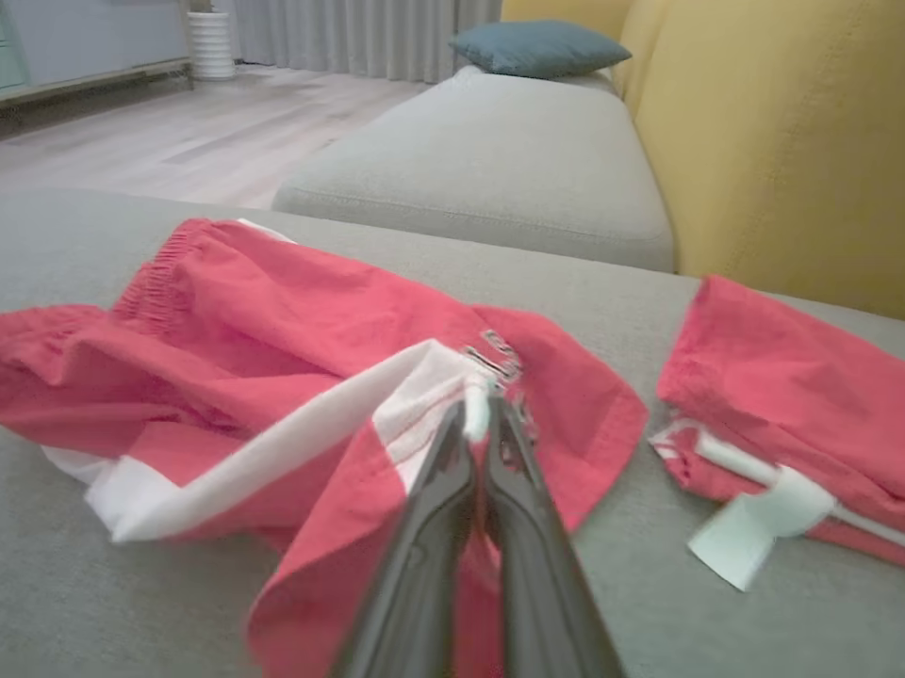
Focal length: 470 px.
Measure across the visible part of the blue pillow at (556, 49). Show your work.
Real span ≈ 58.1 cm
Edges: (454, 49), (626, 49)
Span in the image = 626 − 454 = 172 px
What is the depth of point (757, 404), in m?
0.218
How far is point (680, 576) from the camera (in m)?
0.184
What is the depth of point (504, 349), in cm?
20.4
